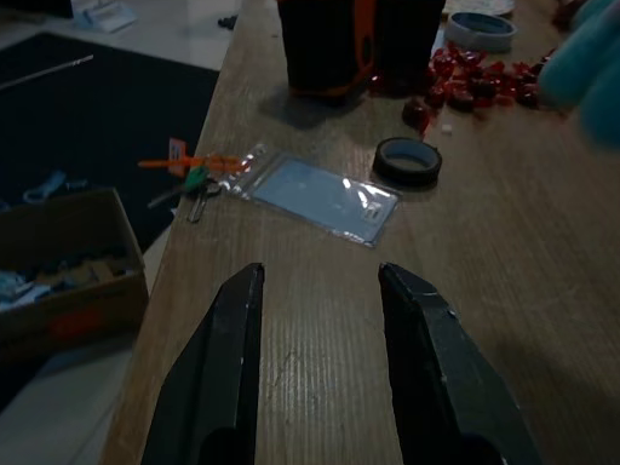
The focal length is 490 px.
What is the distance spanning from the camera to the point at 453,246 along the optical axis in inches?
11.79

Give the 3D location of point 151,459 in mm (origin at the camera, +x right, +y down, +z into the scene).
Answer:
(-21, 30, 64)

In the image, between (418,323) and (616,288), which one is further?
(616,288)

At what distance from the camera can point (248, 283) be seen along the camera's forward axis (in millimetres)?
96

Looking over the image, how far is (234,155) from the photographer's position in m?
0.35

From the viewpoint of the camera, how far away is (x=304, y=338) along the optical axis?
0.24 meters

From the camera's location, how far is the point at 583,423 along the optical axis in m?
0.22

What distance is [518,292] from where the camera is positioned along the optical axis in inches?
10.85

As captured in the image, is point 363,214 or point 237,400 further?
point 363,214

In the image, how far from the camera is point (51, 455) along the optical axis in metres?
0.83

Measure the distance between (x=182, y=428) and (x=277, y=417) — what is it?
14.7 centimetres

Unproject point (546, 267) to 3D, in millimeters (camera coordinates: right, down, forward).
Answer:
(140, 20, 294)

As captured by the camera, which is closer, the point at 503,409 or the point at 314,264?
the point at 503,409

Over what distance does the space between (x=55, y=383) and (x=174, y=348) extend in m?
0.85

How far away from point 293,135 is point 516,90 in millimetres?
238

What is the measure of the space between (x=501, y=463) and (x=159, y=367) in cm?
17.9

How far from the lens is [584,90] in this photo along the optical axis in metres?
0.20
